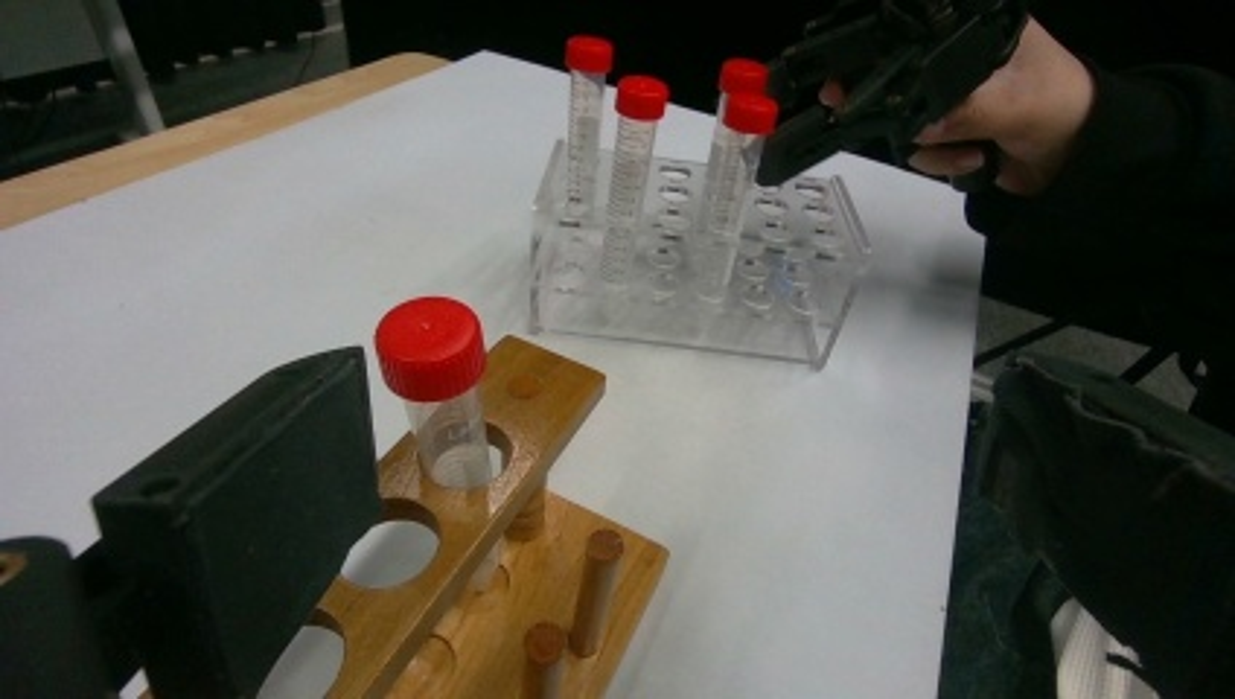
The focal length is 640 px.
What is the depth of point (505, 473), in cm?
15.9
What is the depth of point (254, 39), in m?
2.19
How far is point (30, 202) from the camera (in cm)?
40.3
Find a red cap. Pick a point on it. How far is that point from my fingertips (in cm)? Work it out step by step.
Where the fingertips would meet: pixel (671, 392), depth ≈ 11.4 cm
Red cap: pixel (429, 339), depth ≈ 12.3 cm
Ahead = object depth − fingertip depth = 12.3 − 11.4 = 0.9 cm
Right of the fingertips ≈ -4.6 cm
Down from the fingertips ≈ -1.0 cm
Straight-line distance = √(ahead² + right² + down²) = √(0.9² + (-4.6)² + (-1.0)²) = 4.8 cm
